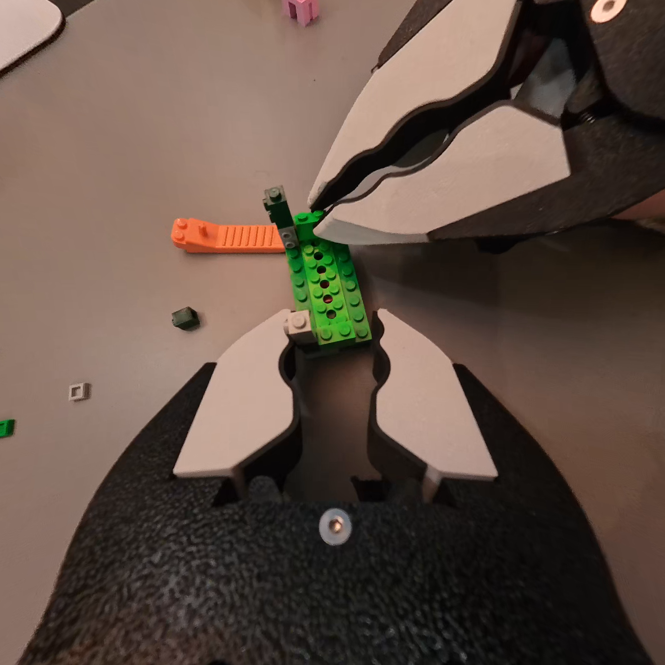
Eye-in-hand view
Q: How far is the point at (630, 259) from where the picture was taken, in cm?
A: 14.6
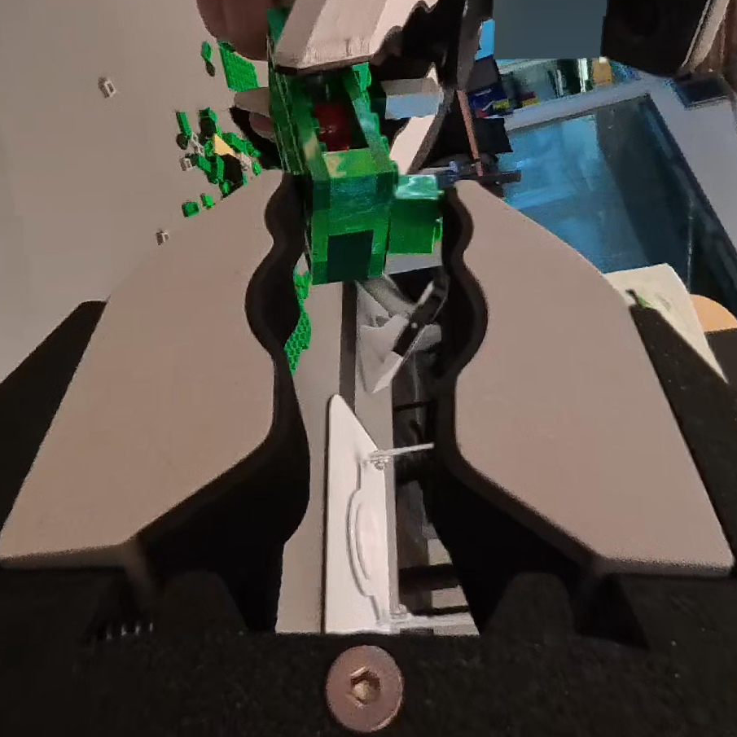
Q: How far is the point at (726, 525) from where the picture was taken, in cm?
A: 7.0
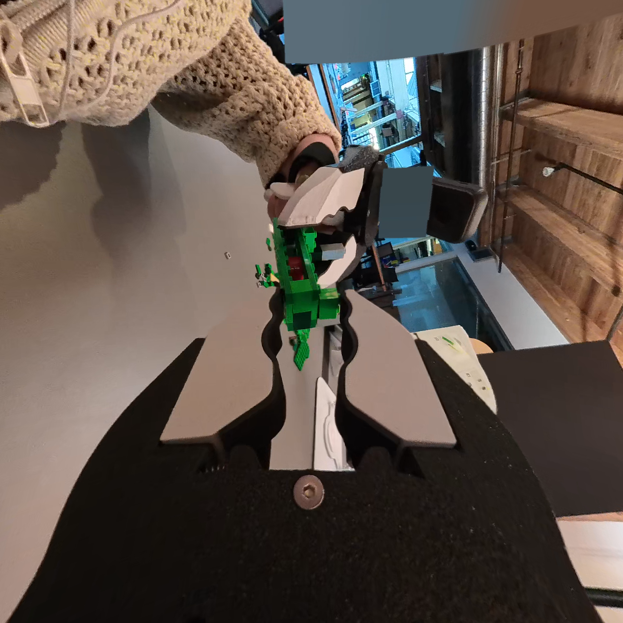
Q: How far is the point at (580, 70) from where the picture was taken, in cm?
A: 291.5
